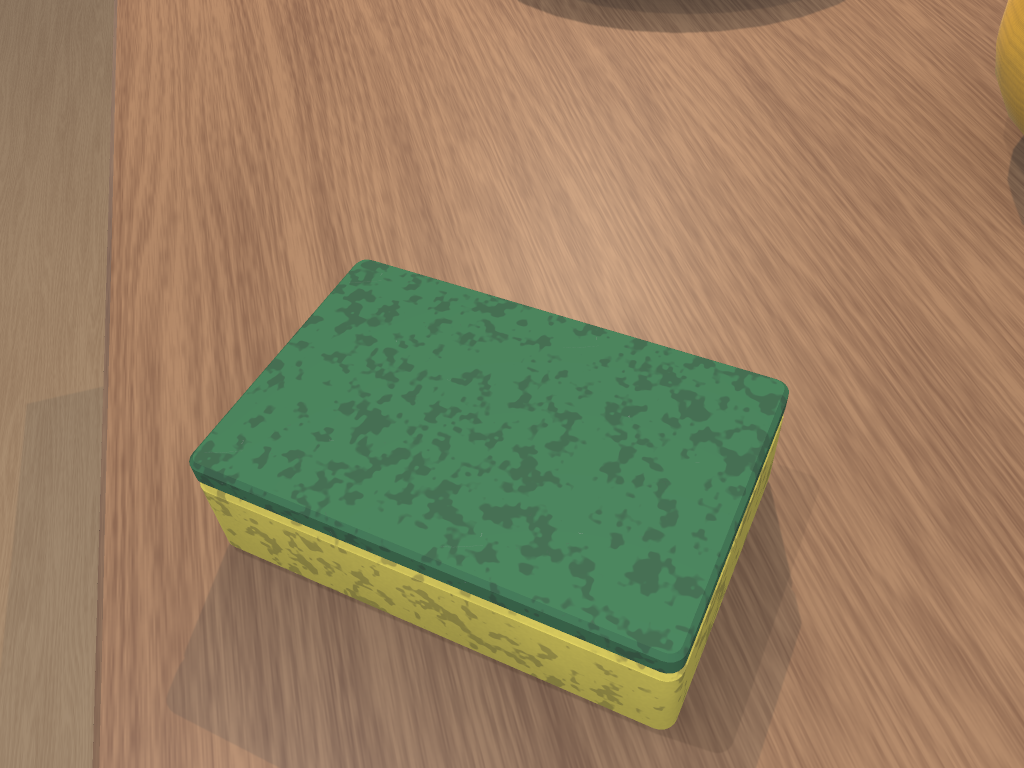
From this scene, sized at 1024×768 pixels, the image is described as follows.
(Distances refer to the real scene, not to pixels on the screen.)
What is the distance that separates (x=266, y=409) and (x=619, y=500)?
0.236ft

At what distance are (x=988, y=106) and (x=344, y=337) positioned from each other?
21.5 cm

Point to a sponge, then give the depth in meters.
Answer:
(503, 480), 0.176 meters

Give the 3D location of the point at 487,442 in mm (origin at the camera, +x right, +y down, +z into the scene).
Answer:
(-5, 11, 182)

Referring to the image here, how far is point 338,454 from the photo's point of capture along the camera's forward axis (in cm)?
18.2

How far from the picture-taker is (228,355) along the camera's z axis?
0.798 ft

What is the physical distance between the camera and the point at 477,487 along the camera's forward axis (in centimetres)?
17.5

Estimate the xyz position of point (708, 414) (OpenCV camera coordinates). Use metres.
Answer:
(0.037, 0.006, 0.183)

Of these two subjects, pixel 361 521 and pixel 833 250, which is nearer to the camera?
pixel 361 521

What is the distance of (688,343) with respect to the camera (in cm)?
23.7

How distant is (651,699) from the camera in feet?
0.538

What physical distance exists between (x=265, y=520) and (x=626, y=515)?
0.069m

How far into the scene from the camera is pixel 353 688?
183mm

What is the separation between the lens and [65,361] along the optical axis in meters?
1.286

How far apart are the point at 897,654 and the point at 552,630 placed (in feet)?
0.222

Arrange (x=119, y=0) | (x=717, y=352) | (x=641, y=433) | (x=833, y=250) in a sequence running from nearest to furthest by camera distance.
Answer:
1. (x=641, y=433)
2. (x=717, y=352)
3. (x=833, y=250)
4. (x=119, y=0)

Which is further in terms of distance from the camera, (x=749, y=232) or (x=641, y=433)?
(x=749, y=232)

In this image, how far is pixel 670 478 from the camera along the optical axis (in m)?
0.174
